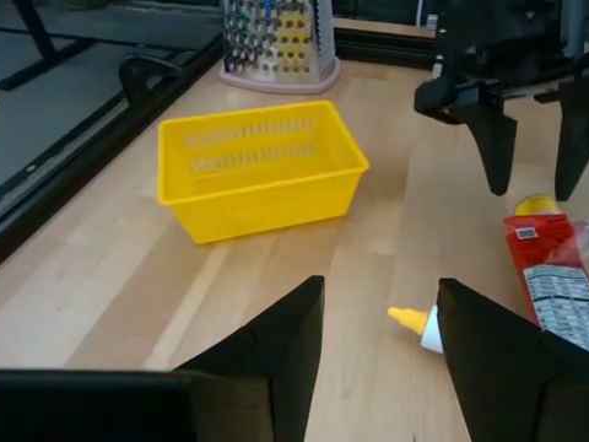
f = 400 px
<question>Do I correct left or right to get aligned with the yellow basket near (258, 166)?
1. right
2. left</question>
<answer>2</answer>
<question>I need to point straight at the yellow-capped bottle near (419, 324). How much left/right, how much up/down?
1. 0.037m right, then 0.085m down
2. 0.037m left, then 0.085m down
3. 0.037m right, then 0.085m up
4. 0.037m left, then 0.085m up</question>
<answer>1</answer>
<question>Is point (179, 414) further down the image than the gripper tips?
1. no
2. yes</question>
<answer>2</answer>
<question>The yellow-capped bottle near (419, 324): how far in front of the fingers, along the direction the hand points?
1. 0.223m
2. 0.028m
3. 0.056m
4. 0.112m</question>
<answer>4</answer>
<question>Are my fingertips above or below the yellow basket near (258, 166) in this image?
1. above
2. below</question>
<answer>2</answer>
